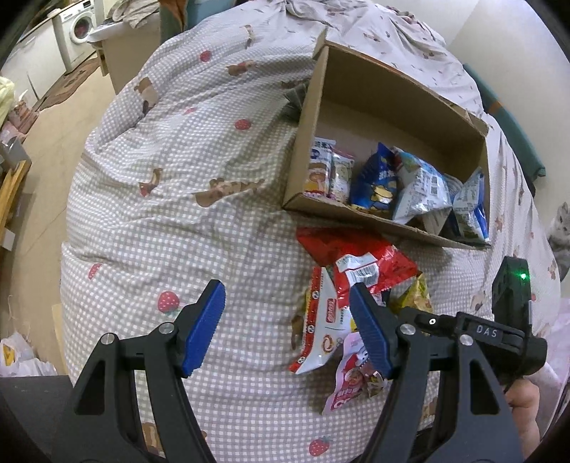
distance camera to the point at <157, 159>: 233 millimeters.
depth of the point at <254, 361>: 176 millimeters.
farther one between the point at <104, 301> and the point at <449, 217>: The point at <449, 217>.
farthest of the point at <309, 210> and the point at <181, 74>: The point at <181, 74>.
